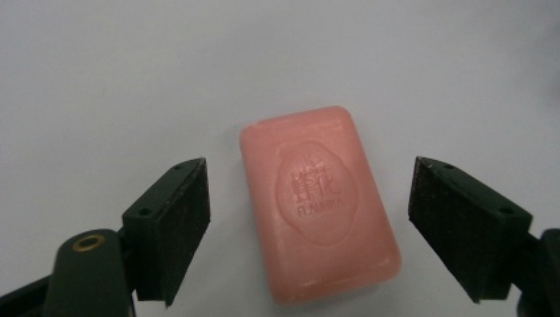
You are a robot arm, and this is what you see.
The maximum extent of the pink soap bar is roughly 0.076 m.
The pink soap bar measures 0.051 m across.
